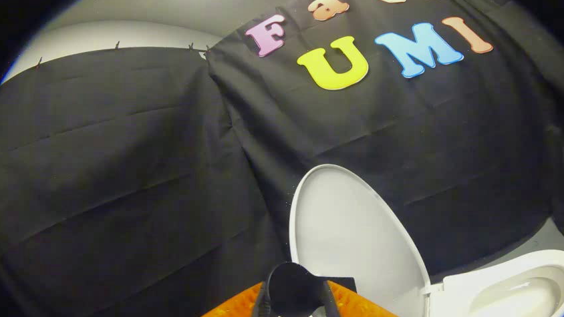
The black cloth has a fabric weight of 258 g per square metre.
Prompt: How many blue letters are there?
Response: Just one.

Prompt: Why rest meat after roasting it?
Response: Resting lets the juices settle so that less is lost when the meat is cut.

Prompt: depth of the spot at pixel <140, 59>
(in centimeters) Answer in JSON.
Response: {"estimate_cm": 88.4}

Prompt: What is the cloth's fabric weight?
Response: 258 g per square metre.

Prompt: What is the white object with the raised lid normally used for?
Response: It looks like a toilet, which is used for disposing of human waste.

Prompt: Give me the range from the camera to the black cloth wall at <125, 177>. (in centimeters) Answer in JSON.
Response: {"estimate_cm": 67.5}

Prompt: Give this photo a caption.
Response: Colourful letters hang on black cloth above a white toilet with its lid up.

